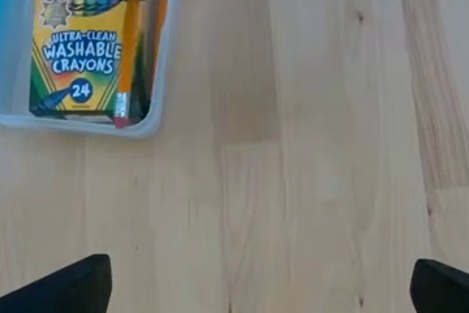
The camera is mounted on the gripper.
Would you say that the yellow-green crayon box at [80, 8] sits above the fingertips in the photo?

yep

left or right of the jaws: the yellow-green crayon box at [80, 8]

left

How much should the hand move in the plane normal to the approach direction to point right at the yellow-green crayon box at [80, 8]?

10.3 centimetres left, 8.3 centimetres up

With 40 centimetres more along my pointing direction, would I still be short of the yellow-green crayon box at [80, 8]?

nope

